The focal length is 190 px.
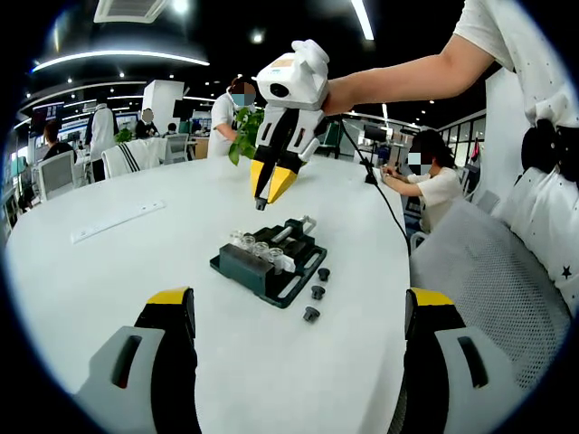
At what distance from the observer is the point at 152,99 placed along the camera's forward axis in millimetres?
3492

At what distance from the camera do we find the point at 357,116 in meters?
5.12

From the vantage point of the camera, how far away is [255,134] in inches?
25.80

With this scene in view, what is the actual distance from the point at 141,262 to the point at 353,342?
0.33 metres

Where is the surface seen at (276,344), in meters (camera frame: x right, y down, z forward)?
(-0.023, 0.141, 0.169)

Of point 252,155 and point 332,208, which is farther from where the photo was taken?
point 252,155

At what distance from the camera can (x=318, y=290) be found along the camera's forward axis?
0.781 feet

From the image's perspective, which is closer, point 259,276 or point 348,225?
point 259,276

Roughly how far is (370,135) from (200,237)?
14.494 ft

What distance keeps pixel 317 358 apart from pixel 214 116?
5.237 feet

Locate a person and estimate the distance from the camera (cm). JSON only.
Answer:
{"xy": [434, 185], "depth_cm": 79.0}

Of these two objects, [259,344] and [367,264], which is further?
[367,264]

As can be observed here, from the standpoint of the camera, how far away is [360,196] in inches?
28.48

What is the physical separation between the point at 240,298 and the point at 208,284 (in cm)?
5.3

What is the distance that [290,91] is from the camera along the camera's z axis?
186mm

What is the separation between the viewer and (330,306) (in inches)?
8.99

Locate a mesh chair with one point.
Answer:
(475, 266)

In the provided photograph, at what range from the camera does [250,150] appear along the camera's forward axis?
67.1 centimetres

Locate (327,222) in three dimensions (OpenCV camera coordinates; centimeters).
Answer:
(7.2, 2.7, 46.8)
